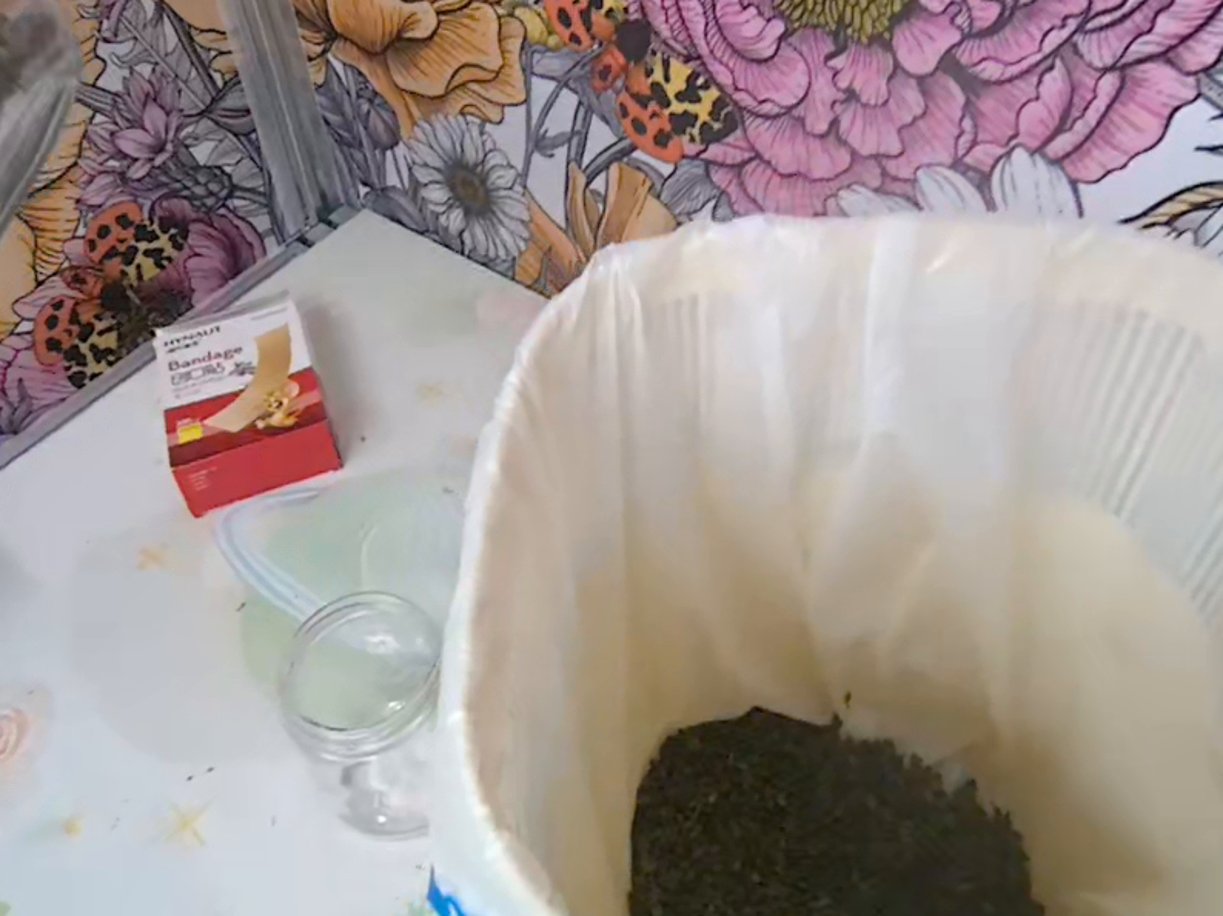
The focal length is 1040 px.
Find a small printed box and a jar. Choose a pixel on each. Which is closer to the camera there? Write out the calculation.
Small printed box: at (250, 434), depth ≈ 66.6 cm
Jar: at (373, 742), depth ≈ 47.3 cm
Depths: 47.3 < 66.6
Closer: jar
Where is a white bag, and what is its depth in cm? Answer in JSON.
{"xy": [1000, 493], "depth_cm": 38.8}
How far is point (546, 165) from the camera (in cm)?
72.9
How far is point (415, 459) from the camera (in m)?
0.69
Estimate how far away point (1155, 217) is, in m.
0.49
